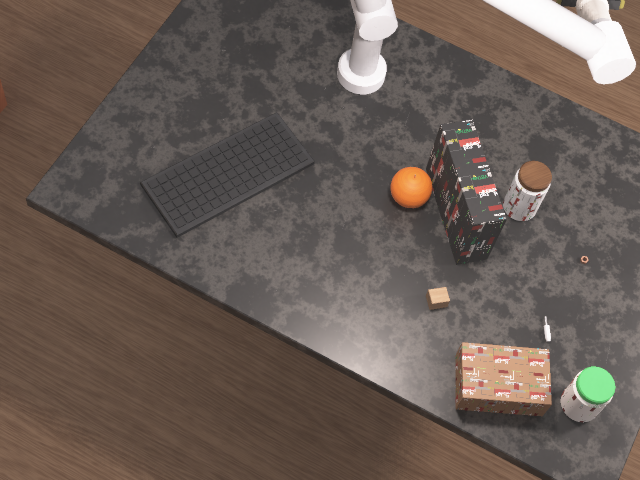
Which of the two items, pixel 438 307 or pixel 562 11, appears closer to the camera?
pixel 562 11

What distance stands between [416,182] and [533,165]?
21.2 cm

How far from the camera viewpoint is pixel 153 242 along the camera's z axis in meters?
2.015

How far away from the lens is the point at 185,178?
6.767 ft

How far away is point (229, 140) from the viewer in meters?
2.109

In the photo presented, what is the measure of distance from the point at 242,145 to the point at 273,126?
0.246 ft

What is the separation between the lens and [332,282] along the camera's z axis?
6.592ft

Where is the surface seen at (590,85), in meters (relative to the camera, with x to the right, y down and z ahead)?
(0.735, -0.420, 3.045)

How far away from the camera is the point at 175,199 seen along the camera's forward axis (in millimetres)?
2040

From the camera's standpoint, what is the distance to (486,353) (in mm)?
1905

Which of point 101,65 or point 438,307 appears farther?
point 101,65

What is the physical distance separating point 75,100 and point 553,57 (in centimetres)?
129.4

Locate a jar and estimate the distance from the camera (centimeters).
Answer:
[587,394], 184.2 centimeters

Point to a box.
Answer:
[465,192]

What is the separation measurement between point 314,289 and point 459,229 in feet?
0.917

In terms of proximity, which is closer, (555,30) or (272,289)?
(555,30)

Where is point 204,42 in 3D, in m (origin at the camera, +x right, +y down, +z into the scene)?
(-0.230, -0.393, 2.231)

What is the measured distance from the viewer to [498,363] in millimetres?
1898

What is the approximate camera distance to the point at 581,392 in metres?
1.845
